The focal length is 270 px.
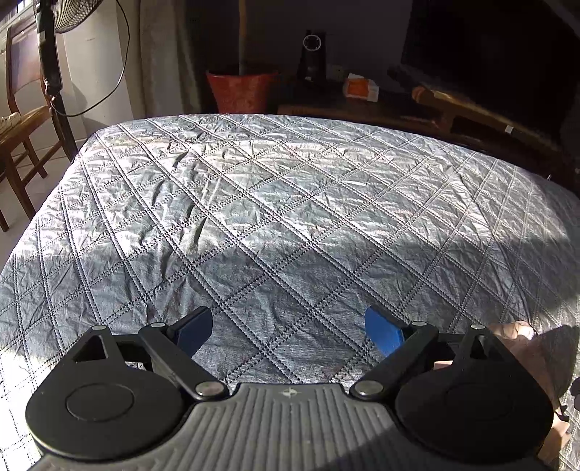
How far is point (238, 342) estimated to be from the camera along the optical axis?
18.8cm

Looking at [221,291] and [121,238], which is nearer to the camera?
[221,291]

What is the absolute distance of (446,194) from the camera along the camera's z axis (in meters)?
0.33

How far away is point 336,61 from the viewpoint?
84.5 cm

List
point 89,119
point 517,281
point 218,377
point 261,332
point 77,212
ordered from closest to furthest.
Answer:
point 218,377 → point 261,332 → point 517,281 → point 77,212 → point 89,119

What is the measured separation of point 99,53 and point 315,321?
1.03 m

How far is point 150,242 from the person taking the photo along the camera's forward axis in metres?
0.24

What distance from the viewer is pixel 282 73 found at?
885 mm

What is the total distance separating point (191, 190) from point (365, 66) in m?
0.92

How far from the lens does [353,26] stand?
2.373 feet

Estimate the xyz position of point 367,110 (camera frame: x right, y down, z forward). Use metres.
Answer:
(0.276, -0.474, 0.833)

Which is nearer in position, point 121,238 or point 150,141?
point 121,238

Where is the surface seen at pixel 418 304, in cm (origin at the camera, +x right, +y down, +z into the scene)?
(11.5, 5.2, 21.7)

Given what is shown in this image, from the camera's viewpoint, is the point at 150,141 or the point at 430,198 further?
the point at 150,141

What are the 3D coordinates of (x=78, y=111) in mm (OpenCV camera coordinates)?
(-818, -525, 709)

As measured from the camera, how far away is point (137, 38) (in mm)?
613

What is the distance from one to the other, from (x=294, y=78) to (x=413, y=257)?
3.040 feet

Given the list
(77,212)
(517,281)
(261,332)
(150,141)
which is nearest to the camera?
(261,332)

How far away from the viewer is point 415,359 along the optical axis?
71mm

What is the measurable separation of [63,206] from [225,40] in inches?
30.59

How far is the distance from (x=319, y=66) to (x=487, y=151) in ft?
2.41

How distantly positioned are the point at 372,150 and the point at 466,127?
0.78 meters

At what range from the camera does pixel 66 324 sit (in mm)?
175
